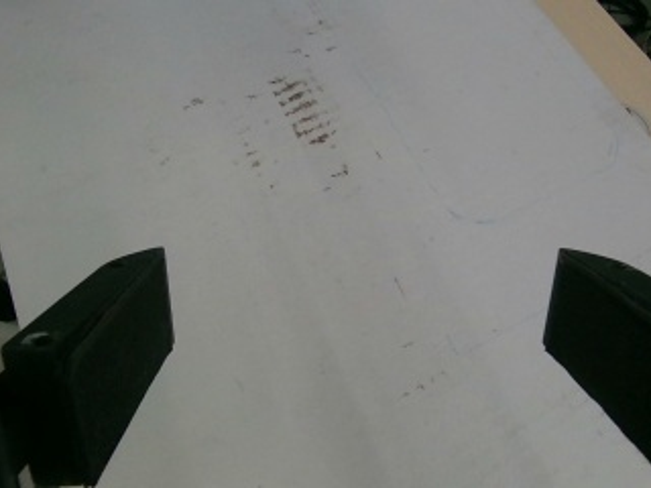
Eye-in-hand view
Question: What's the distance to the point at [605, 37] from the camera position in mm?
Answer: Somewhere near 443 millimeters.

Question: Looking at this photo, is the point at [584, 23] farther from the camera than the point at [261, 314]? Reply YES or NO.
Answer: YES

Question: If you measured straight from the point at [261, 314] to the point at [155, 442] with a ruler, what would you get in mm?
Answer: It's about 98 millimeters.

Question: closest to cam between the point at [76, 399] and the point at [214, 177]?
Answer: The point at [76, 399], I think.

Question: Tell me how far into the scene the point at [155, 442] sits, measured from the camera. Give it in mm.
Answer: About 260 millimeters.

